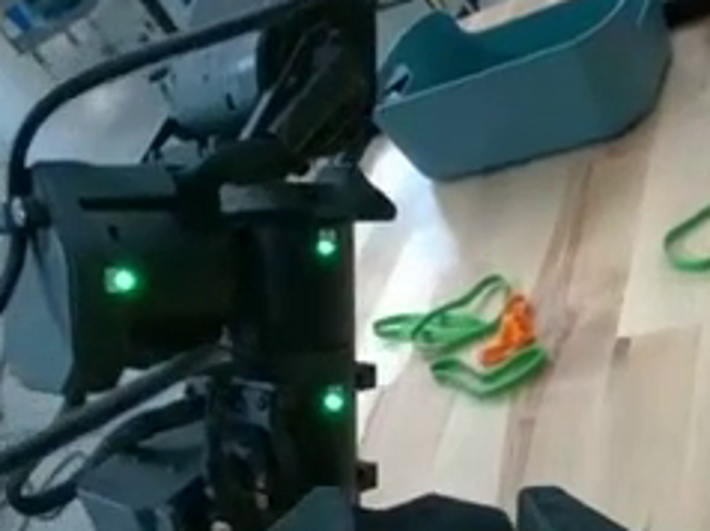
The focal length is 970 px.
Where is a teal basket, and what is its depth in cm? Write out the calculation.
Position in the image: (508, 93)
Endpoints: (384, 130), (664, 18)
Size in the image = sqrt((664 - 384)**2 + (130 - 18)**2) = 302 px
Actual size ~ 19.6 cm
Depth = focal length * actual size / size in the image = 970 * 19.6 / 302 = 63.0 cm
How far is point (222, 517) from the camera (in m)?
0.327
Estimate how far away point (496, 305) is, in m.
0.564
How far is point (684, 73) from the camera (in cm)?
64.0
